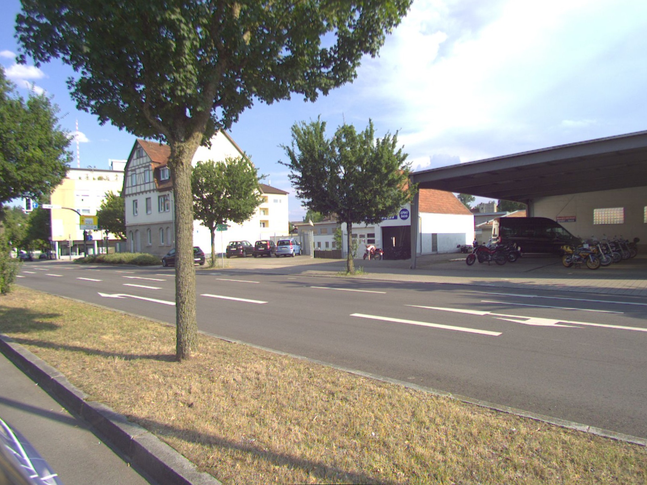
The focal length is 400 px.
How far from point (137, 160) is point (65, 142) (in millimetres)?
30608

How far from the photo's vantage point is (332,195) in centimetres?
1877

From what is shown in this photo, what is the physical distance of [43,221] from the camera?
79261 mm

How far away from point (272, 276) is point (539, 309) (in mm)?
13850

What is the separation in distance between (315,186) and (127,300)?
1029cm

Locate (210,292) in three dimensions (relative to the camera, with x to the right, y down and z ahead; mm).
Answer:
(-3789, 1632, 13670)

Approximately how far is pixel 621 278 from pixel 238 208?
19.6 meters

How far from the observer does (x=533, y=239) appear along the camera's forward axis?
86.5 feet

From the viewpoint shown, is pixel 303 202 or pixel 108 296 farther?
pixel 303 202

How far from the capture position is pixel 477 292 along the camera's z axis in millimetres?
12029

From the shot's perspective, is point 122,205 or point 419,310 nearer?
point 419,310

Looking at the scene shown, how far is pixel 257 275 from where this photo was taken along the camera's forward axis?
72.8 feet

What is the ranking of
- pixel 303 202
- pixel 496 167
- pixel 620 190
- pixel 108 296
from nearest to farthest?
pixel 108 296 → pixel 496 167 → pixel 303 202 → pixel 620 190

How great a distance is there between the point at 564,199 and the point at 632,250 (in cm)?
1009

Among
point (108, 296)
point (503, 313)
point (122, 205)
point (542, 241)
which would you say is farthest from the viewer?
point (122, 205)

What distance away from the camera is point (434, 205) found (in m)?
35.5

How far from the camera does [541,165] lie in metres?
20.0

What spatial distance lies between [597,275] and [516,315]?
9.49 m

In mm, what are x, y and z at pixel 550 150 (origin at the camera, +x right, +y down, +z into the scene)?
(9305, -3643, 16236)

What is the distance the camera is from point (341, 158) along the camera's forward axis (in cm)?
1852

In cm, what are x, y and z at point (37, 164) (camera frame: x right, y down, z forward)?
(-858, -229, 1238)

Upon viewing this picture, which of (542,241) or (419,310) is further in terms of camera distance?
(542,241)

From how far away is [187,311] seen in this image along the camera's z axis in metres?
9.49
